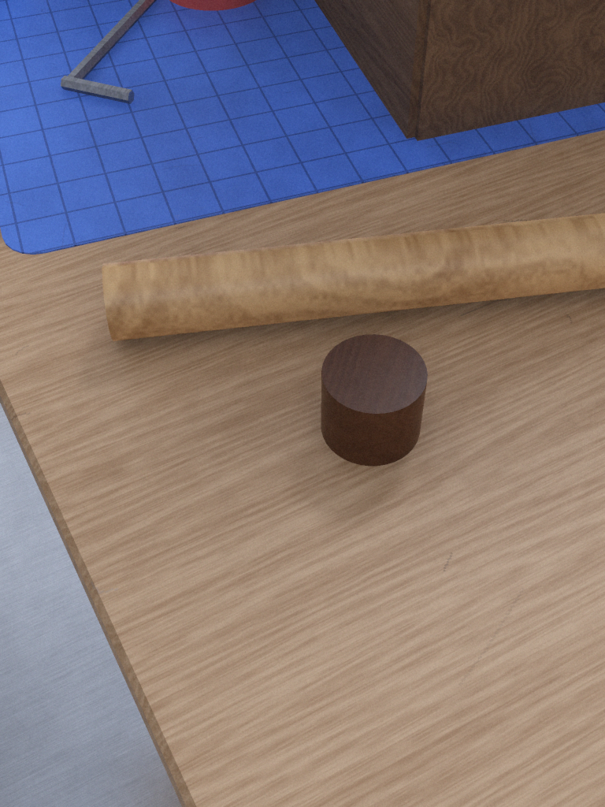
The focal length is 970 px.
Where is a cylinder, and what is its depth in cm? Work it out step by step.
Location: (373, 399)
Edges: (373, 465), (375, 334)
Size in pixels = sqrt((375 - 373)**2 + (465 - 334)**2) = 131 px
Real size ~ 3.8 cm
Depth = focal length * real size / size in pixels = 970 * 3.8 / 131 = 28.1 cm
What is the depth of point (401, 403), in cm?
26.9
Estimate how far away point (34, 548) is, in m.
1.314
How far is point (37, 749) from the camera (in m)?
1.140
